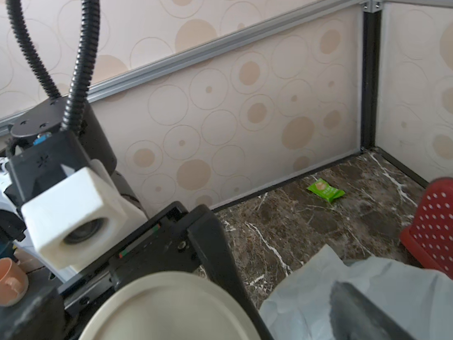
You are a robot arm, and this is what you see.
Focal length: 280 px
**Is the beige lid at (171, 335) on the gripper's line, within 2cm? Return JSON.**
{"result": false}

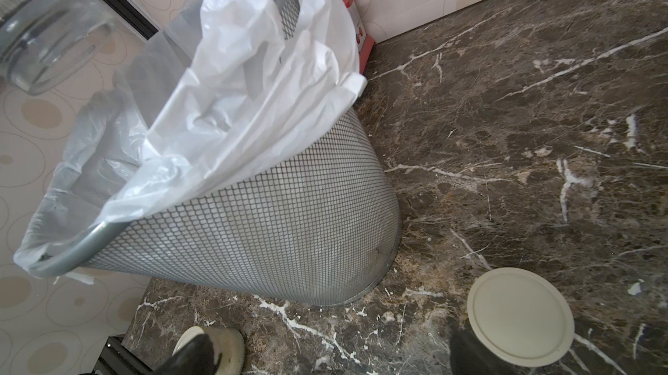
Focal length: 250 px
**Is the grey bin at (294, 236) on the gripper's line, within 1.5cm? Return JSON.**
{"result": false}

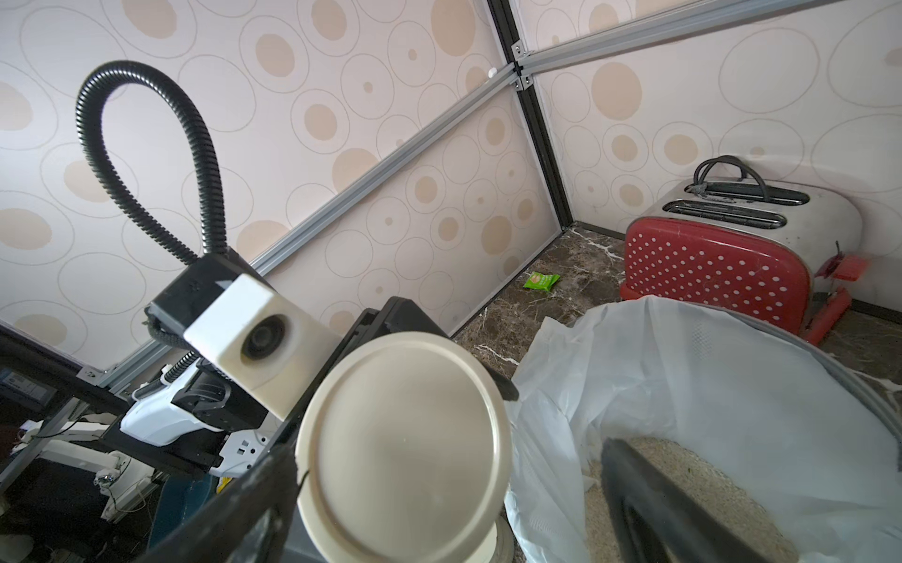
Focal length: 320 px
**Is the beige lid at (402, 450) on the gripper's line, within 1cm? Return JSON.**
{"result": false}

